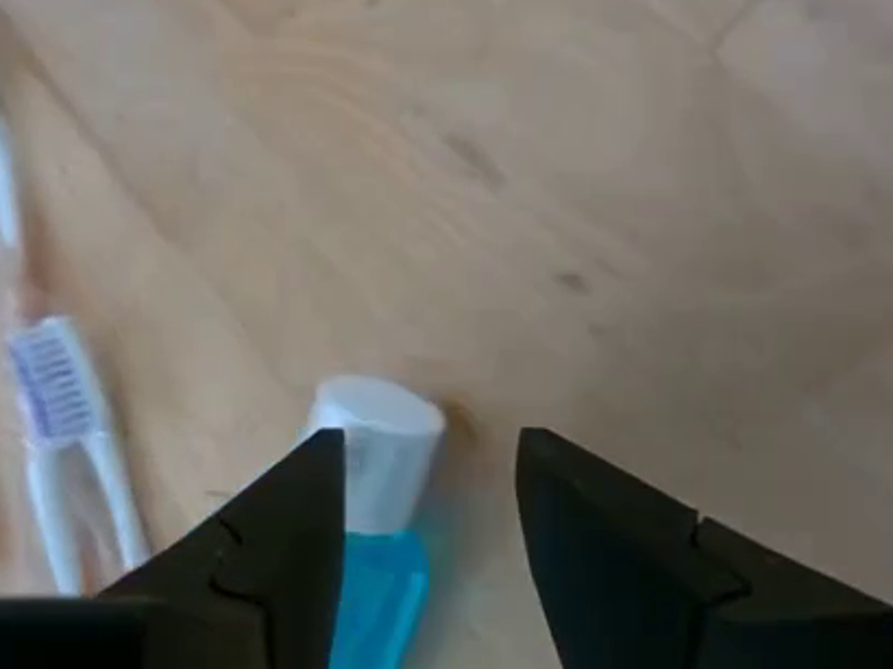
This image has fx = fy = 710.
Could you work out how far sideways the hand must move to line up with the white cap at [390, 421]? left: 0.6 centimeters
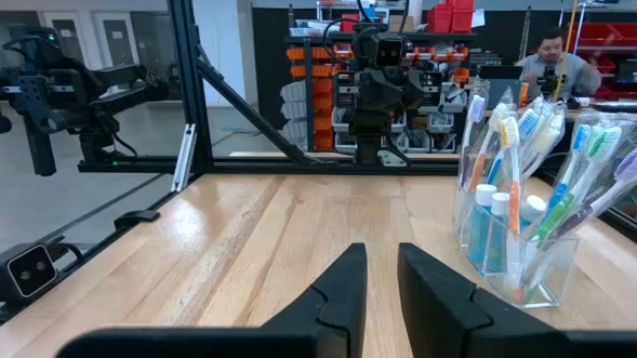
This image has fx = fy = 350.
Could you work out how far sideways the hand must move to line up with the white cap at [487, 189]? right: 14.8 centimeters
